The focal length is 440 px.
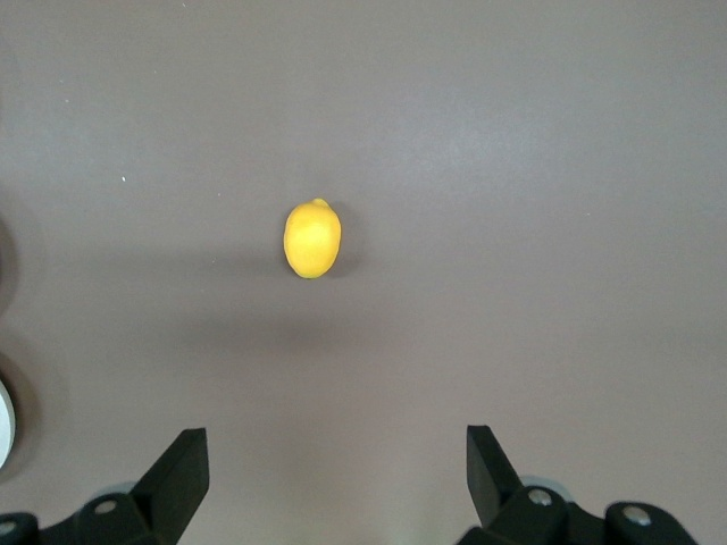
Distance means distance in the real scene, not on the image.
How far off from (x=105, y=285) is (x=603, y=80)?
0.65 meters

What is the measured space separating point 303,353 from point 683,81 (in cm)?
54.6

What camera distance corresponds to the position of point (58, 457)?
607 mm

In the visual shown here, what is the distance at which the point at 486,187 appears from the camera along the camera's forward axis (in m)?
0.52

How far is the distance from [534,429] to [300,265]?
0.37 meters

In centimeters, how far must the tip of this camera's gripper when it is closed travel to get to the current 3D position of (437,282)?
39.4

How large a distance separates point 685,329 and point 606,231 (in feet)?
0.54

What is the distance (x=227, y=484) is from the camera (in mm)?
606

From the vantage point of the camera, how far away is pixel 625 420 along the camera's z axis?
0.57m

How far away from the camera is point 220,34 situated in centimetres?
49.7

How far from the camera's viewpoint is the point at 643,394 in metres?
0.56

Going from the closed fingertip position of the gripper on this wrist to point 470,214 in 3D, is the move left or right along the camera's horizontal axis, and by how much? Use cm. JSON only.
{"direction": "right", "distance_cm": 13.6}

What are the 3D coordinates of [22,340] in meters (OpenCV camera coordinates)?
(-0.455, 0.087, 0.575)

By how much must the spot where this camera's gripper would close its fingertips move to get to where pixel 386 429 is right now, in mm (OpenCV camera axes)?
(38, 147, 419)

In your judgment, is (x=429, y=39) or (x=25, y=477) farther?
(x=25, y=477)

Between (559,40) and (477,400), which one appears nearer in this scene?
(559,40)

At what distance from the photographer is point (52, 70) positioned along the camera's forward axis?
511 millimetres

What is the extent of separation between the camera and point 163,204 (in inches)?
21.13

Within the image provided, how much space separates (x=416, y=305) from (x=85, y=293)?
424 millimetres

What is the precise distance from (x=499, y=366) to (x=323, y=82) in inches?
16.02

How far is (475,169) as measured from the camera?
1.691 feet

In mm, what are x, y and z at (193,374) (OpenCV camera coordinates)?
(-228, 132, 577)

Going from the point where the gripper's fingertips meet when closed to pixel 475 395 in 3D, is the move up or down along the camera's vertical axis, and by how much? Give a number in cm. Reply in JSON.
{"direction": "down", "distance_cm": 9.8}

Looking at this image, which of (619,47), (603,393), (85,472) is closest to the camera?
(619,47)

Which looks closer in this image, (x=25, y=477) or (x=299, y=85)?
(x=299, y=85)

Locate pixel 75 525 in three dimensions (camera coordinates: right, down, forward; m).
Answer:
(-0.066, 0.057, 0.098)

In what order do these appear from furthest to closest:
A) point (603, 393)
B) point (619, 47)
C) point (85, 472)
1. point (85, 472)
2. point (603, 393)
3. point (619, 47)
